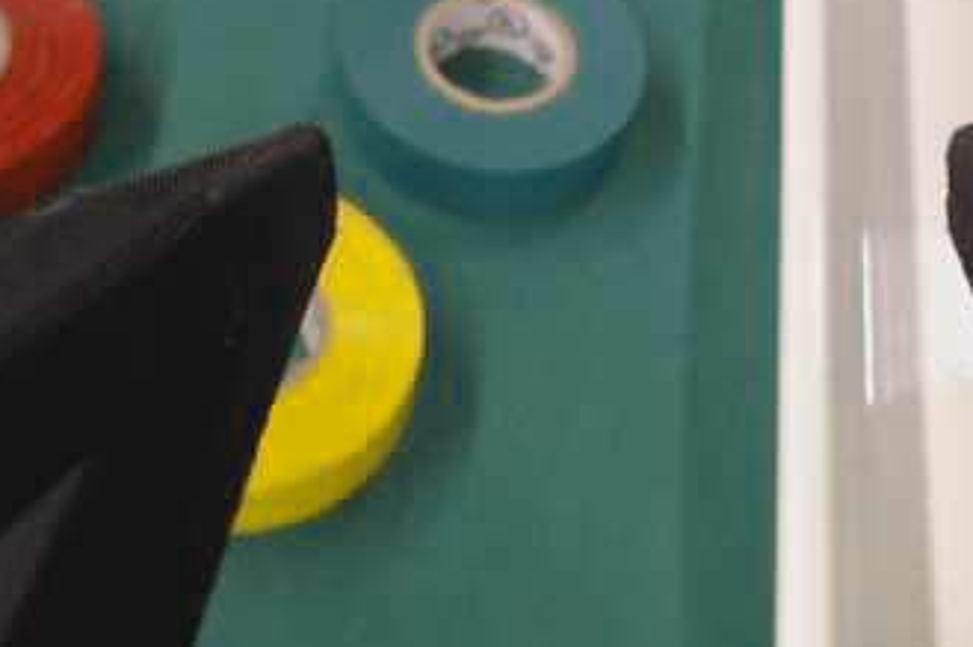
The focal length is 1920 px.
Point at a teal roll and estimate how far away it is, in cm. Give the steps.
Position in the image: (471, 149)
Endpoints: (344, 79), (643, 79)
Apparent size = 643 − 344 = 299 px
Physical size ≈ 6.7 cm
Distance from the camera = focal length × physical size / apparent size = 1920 × 6.7 / 299 = 43.0 cm
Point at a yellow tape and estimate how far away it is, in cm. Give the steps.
Position in the image: (338, 415)
Endpoints: (305, 517), (394, 245)
Apparent size = √((394 − 305)² + (517 − 245)²) = 286 px
Physical size ≈ 5.9 cm
Distance from the camera = focal length × physical size / apparent size = 1920 × 5.9 / 286 = 39.6 cm
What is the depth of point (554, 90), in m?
0.43
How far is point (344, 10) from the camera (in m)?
0.46
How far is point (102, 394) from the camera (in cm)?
10.9
